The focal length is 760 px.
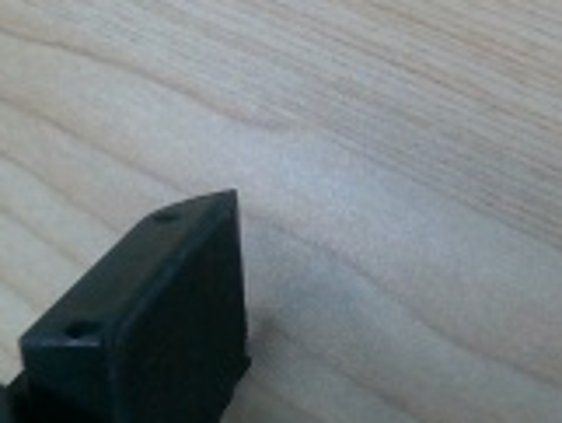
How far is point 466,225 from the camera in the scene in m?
0.110

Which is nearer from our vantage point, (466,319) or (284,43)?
(466,319)

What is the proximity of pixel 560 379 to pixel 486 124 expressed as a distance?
43 millimetres

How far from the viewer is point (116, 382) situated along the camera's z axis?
64 millimetres

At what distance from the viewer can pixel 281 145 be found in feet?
0.403

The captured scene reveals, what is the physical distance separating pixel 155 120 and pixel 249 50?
0.065 feet

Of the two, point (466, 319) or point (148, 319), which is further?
point (466, 319)

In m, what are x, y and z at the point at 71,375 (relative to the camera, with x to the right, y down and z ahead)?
(-0.016, 0.013, 0.065)

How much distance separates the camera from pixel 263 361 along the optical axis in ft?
0.347

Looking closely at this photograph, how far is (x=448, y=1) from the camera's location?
5.19 inches

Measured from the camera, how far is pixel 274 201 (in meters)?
0.118

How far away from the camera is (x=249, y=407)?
0.103 meters

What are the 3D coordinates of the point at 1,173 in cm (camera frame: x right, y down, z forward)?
(-4.3, -0.6, 12.9)

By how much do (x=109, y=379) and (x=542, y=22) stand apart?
9.7 centimetres

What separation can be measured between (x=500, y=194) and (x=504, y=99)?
1.8 centimetres

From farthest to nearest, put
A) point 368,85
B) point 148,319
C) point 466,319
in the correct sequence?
point 368,85 → point 466,319 → point 148,319

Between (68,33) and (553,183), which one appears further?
(68,33)

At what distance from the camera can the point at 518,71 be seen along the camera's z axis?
0.401 ft

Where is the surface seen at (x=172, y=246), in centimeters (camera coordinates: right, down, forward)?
(-1.0, 0.4, 7.9)

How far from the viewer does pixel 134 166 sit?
125 millimetres

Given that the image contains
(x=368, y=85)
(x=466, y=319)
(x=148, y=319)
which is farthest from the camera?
(x=368, y=85)

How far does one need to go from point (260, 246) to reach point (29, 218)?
1.41 inches
